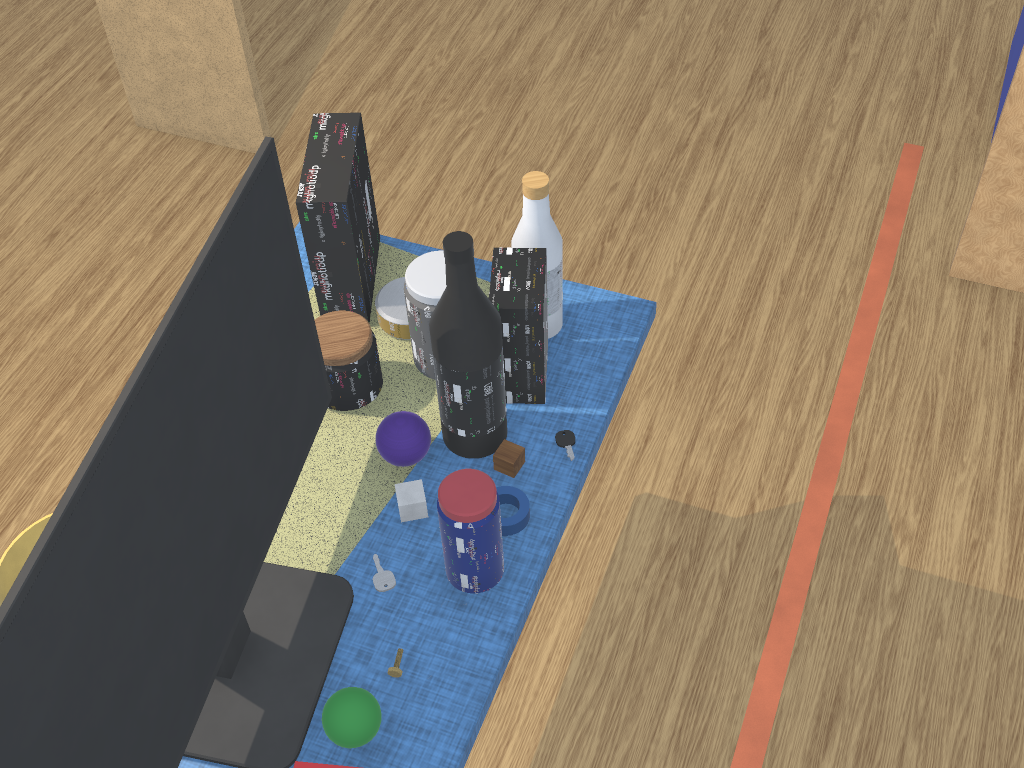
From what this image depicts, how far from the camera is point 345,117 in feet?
4.86

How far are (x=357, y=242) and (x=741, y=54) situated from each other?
2357 mm

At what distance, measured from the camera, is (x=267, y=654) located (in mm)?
1230

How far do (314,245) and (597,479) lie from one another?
4.048 ft

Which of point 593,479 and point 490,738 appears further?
point 593,479

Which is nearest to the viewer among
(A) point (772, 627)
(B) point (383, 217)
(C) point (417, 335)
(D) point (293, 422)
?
(A) point (772, 627)

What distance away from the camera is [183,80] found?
124.98 inches

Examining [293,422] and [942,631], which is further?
[942,631]

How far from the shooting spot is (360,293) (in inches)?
58.74

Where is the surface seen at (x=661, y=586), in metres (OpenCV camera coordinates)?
(0.291, 0.394, 2.366)

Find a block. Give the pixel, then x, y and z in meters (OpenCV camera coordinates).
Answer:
[509,458], at (-0.003, 0.083, 1.362)

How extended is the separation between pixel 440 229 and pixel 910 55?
148.8 cm

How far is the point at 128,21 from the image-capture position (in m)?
3.09

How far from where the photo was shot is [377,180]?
3.19 metres

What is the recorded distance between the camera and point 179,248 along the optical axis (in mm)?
3046

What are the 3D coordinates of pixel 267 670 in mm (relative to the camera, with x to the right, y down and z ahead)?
(-245, 287, 1218)

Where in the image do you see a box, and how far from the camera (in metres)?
[522, 320], 1.338 metres

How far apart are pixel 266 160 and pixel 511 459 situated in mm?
452

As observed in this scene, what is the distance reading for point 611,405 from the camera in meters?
1.44
